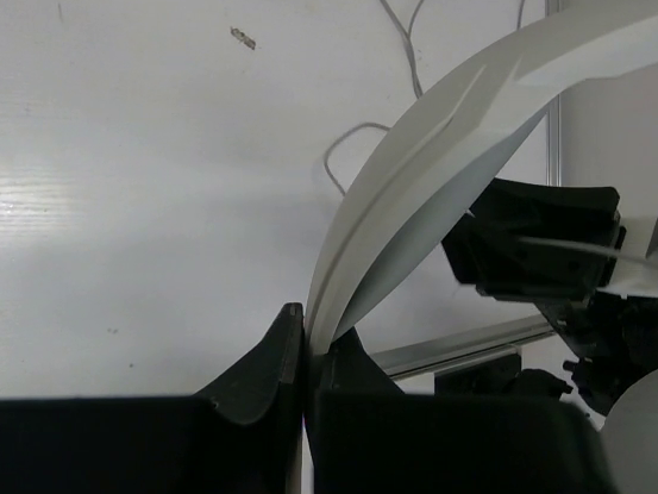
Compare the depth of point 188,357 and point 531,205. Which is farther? Point 188,357.
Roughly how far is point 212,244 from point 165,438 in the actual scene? 48.7 cm.
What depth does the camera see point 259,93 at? 53.3 cm.
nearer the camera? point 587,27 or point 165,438 Point 165,438.
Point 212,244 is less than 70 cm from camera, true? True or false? True.
